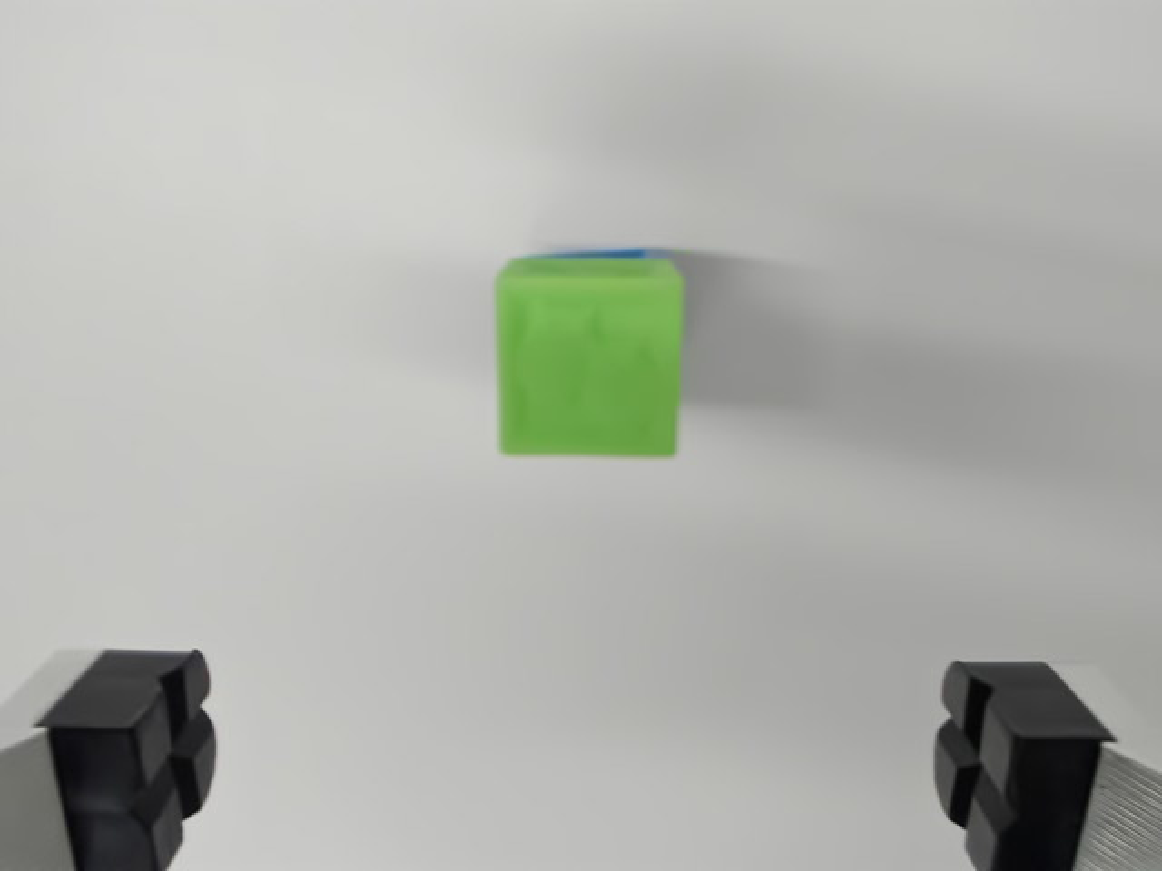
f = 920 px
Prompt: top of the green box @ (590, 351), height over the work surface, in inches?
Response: 4.2 inches

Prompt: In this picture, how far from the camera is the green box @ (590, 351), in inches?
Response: 10.5 inches

